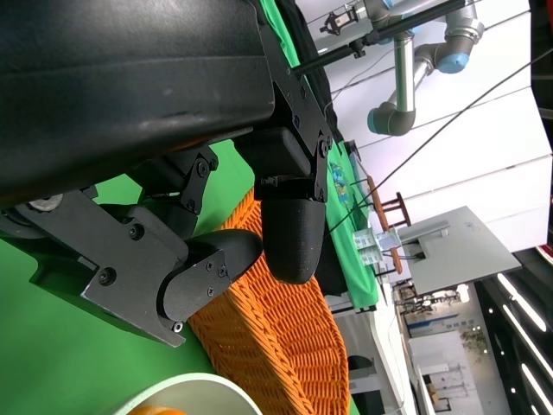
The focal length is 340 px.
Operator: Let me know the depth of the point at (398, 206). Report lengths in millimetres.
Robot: 1128
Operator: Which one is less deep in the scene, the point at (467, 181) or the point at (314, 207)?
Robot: point at (314, 207)
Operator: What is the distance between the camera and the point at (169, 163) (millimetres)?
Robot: 123
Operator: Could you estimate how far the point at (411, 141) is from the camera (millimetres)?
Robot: 1862
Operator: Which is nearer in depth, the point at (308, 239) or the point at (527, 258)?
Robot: point at (308, 239)
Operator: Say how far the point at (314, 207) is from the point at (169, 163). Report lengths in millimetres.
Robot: 58
